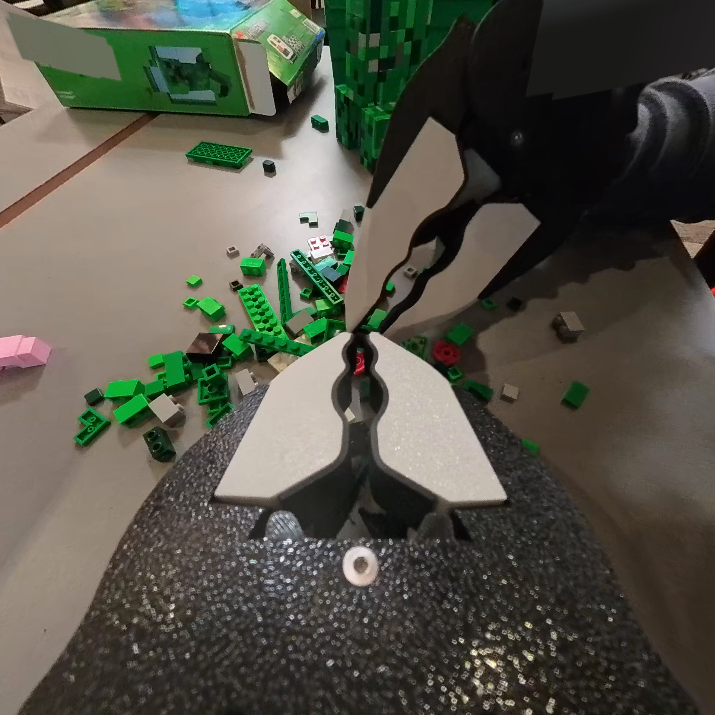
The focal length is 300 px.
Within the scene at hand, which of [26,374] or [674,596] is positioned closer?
[674,596]

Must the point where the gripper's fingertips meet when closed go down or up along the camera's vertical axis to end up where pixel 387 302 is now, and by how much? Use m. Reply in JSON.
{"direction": "up", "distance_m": 0.031}

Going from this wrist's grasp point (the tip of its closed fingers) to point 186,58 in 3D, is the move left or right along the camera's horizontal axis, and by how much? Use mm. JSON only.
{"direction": "left", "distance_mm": 198}

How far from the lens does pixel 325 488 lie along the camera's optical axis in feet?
0.227

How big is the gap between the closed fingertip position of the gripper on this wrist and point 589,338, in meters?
0.163

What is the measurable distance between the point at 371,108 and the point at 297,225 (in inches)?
5.34

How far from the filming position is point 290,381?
0.318ft

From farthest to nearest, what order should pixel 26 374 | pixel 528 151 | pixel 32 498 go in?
pixel 26 374
pixel 32 498
pixel 528 151

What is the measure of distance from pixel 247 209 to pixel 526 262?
250 millimetres

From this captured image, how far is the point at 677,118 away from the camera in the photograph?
18.7 centimetres

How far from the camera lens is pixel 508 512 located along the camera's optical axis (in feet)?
0.201

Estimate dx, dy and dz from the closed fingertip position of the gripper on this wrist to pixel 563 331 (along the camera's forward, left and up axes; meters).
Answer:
(0.052, -0.134, 0.007)

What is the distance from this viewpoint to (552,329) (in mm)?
204

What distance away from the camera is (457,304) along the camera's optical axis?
0.140 m

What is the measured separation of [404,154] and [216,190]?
9.97 inches

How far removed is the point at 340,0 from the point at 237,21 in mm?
133

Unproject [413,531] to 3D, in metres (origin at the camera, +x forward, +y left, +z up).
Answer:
(0.139, -0.026, -0.081)

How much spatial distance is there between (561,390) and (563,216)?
0.100 meters

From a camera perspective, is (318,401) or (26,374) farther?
(26,374)

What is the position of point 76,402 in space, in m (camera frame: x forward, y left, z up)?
(0.175, 0.164, -0.026)

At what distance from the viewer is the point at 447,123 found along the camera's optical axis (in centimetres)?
11.8

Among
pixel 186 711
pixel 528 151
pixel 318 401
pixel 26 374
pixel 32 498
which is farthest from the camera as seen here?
pixel 26 374

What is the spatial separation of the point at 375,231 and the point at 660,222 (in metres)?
0.281

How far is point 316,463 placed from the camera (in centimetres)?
7.1

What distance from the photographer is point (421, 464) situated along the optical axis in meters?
0.071

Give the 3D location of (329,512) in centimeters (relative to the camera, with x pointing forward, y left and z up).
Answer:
(14.3, 1.4, -7.4)

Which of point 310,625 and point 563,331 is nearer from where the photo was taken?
point 310,625
